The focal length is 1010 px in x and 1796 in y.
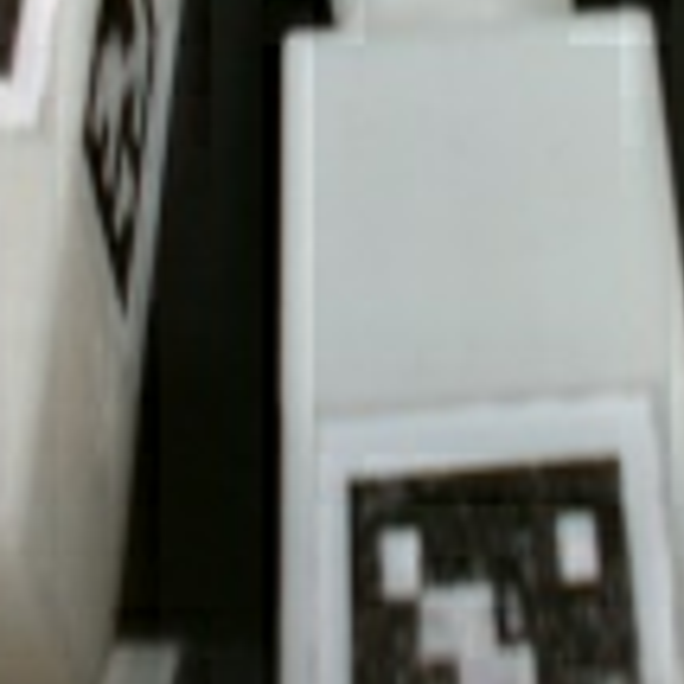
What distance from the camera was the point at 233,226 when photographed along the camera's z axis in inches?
4.37

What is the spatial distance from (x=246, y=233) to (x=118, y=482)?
21 mm

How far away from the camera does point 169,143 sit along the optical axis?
0.113 metres

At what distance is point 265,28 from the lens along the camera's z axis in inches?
4.62

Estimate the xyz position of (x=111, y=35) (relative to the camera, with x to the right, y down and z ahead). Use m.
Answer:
(-0.021, -0.016, 0.092)

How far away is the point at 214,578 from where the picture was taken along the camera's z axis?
0.333 ft

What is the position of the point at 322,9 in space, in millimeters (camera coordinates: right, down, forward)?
(-2, -22, 118)

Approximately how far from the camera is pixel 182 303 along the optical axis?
10.9cm

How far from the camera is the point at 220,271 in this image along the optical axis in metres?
0.110

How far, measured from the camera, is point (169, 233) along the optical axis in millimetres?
111

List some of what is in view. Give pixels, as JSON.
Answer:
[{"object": "white leg", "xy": [482, 252]}]

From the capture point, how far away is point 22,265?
0.079 meters
